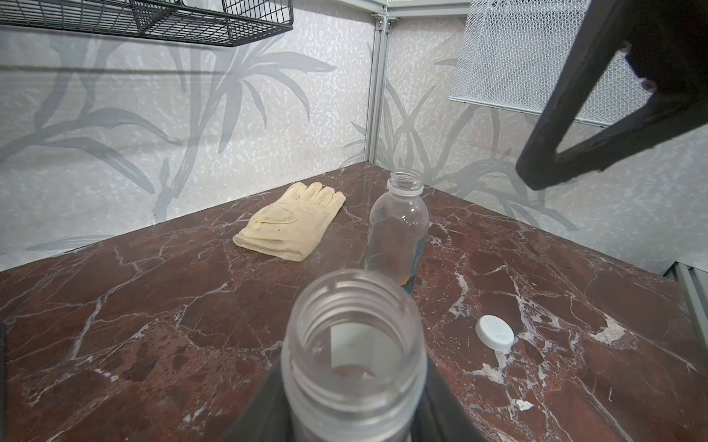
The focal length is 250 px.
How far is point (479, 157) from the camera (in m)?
0.64
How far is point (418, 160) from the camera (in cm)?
76.0
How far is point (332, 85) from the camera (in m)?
0.67
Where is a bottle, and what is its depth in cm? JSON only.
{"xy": [399, 218], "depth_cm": 28.4}
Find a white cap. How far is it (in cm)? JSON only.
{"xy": [495, 332], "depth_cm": 29.7}
